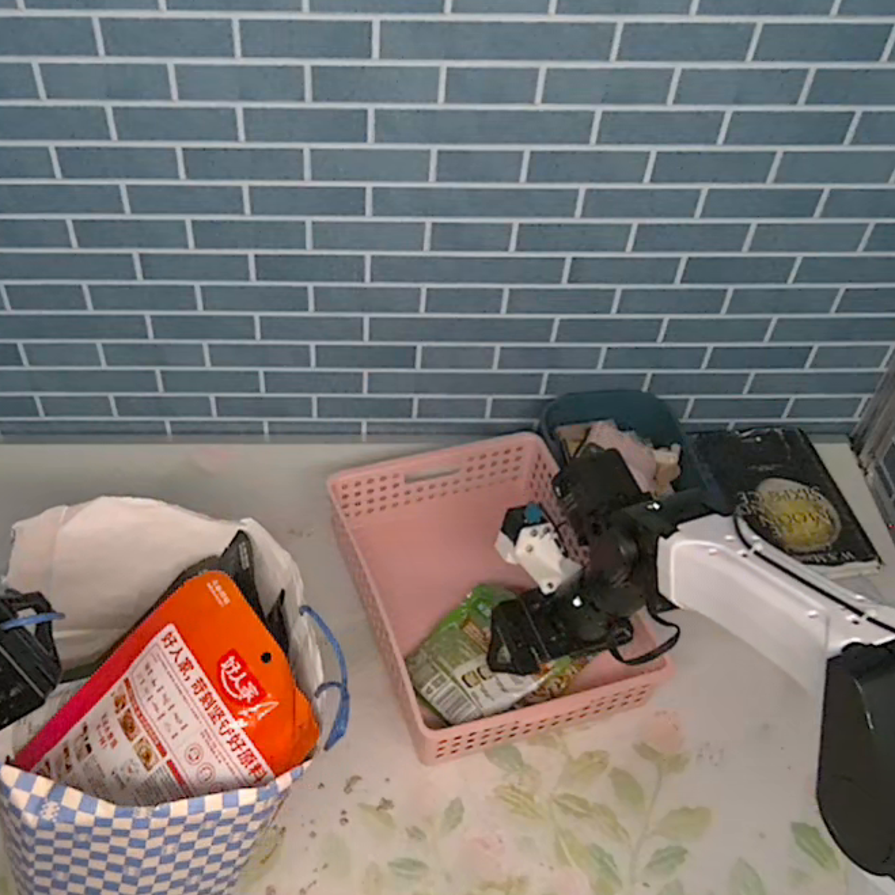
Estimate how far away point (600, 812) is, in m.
0.935
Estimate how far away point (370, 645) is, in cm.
105.0
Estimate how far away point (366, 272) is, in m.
1.090
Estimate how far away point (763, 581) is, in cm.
63.3
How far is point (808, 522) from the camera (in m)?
1.143
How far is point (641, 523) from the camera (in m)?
0.716
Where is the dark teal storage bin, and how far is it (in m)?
(638, 409), 1.203 m
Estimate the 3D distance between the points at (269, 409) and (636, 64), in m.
0.564
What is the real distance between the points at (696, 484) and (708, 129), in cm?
38.0
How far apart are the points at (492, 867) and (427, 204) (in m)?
0.652
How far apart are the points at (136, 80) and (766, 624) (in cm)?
72.8
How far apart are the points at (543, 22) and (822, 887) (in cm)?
81.2
